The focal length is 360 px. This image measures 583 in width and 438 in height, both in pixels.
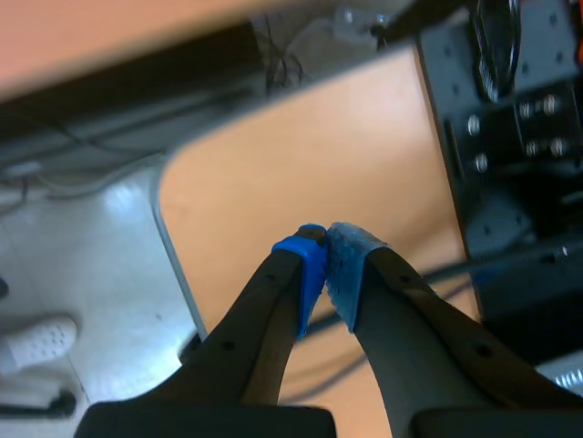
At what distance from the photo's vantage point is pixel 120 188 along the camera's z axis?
3.317 ft

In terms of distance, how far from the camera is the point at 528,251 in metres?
0.26

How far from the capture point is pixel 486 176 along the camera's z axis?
11.75 inches

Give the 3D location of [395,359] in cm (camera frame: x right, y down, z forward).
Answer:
(2.5, 3.3, 8.9)

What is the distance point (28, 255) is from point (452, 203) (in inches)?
45.48

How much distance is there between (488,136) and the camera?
0.28 m

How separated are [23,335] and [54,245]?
0.877 ft

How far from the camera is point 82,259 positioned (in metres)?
1.03

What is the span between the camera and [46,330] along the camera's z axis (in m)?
1.01

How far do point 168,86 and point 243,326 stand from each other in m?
0.45

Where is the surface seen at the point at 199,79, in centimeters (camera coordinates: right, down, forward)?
(-12.2, -18.6, 45.3)

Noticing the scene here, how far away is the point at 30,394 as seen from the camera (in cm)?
109.1

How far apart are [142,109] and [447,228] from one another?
412 millimetres

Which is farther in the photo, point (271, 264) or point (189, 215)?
point (189, 215)

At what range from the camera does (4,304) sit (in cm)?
103.8

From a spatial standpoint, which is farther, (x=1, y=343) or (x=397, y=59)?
(x=1, y=343)

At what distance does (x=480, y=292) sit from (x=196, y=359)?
309mm

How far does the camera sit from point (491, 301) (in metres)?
0.32

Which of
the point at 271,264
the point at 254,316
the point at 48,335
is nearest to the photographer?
the point at 254,316

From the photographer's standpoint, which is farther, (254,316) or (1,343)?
(1,343)

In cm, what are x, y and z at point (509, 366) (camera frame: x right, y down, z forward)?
(3.8, 2.5, 6.2)

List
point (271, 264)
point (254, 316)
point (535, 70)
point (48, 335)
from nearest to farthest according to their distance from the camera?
point (254, 316) < point (271, 264) < point (535, 70) < point (48, 335)

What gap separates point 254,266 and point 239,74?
0.926 ft
